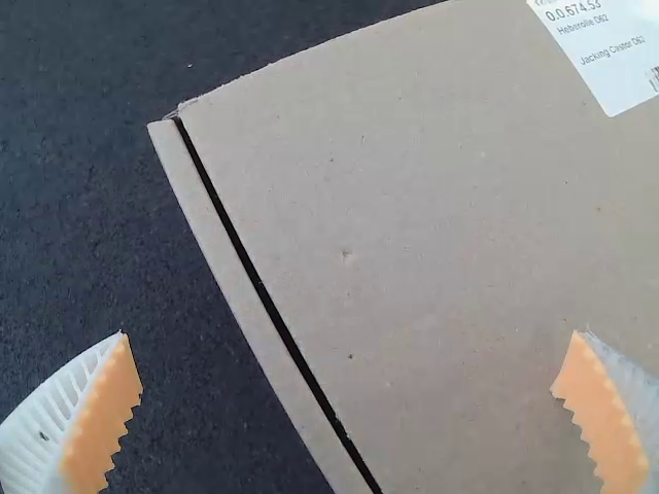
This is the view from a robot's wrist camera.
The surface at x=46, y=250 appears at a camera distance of 19cm.
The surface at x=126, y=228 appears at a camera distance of 19cm.
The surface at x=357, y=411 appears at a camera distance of 12cm.
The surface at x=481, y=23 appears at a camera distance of 14cm.
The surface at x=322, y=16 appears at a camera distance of 22cm.
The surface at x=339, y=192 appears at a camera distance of 13cm.
